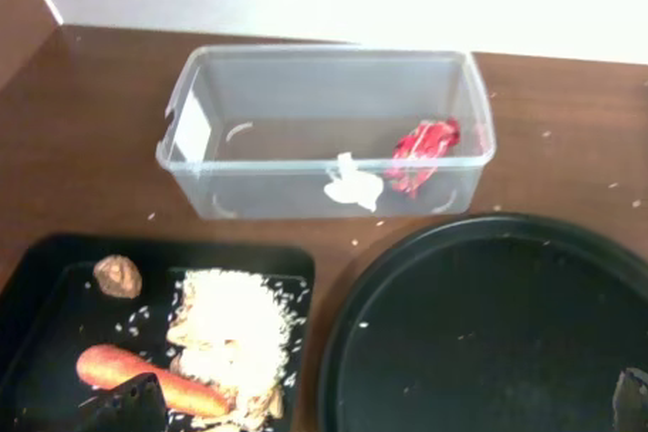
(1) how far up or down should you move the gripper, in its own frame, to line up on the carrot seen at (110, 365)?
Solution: down: 18.4 cm
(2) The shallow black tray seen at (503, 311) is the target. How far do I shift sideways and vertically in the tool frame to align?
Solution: right: 10.4 cm and down: 18.9 cm
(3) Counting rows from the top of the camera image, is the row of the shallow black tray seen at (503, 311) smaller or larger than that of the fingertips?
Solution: smaller
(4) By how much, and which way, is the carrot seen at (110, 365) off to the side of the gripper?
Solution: left: 22.6 cm
